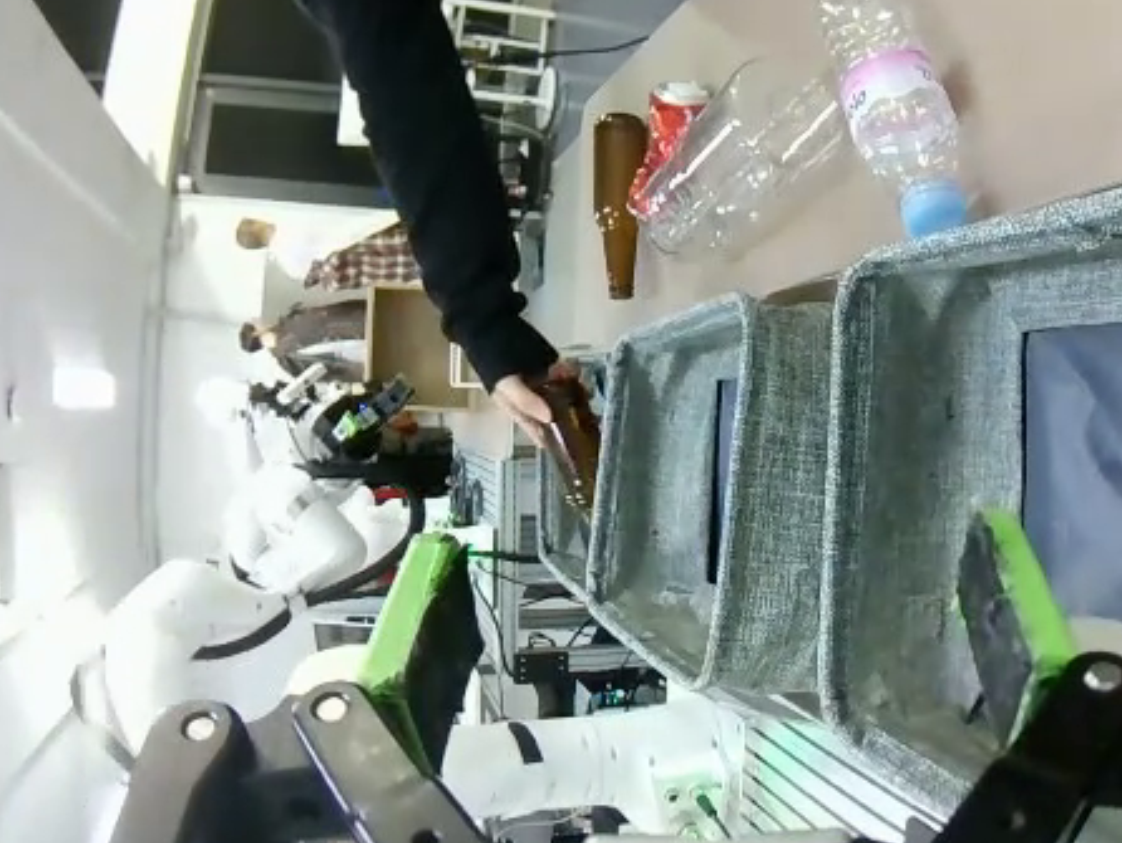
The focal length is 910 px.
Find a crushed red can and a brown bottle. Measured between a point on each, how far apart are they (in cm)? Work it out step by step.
Crushed red can: at (680, 99), depth ≈ 80.4 cm
Brown bottle: at (620, 132), depth ≈ 94.0 cm
Offset across the image ≈ 6.5 cm
Depth offset = 94.0 - 80.4 = 13.6 cm
Total distance = sqrt(offset across the image^2 + depth offset^2) = sqrt(6.5^2 + 13.6^2) = 15.1 cm
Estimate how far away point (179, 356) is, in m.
4.972
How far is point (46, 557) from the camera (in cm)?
299.6
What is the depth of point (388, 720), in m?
0.107
